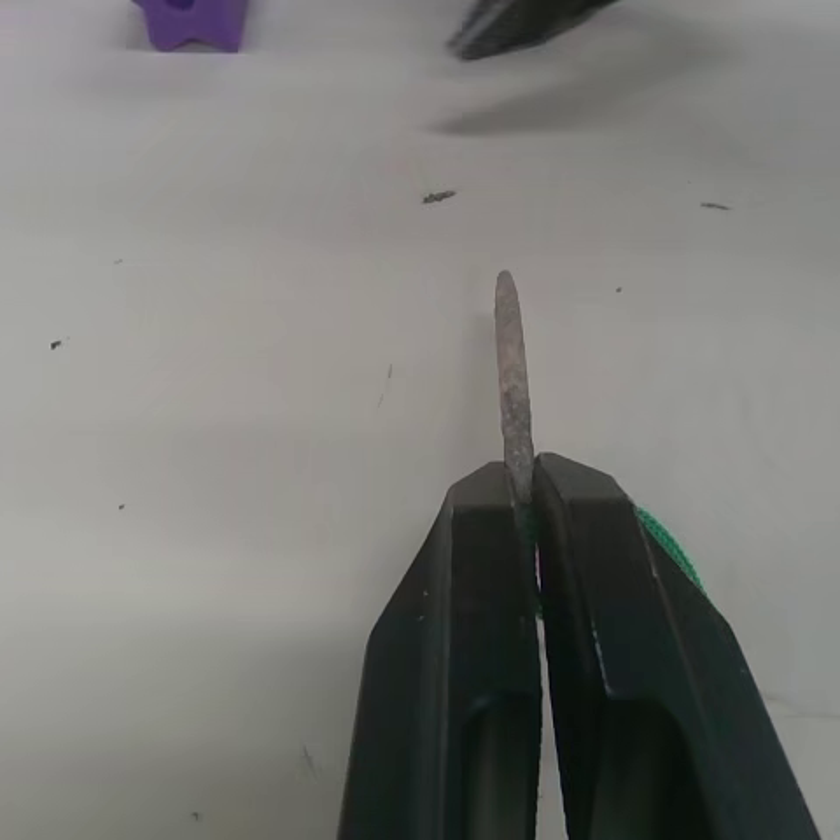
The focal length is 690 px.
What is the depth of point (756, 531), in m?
0.112
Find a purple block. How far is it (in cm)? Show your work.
Position in the image: (214, 27)
Edge pixels: (147, 26), (242, 26)
Apparent size = 242 - 147 = 95 px
Physical size ~ 2.6 cm
Distance = focal length * physical size / apparent size = 690 * 2.6 / 95 = 18.9 cm
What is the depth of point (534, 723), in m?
0.061
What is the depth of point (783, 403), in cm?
12.4
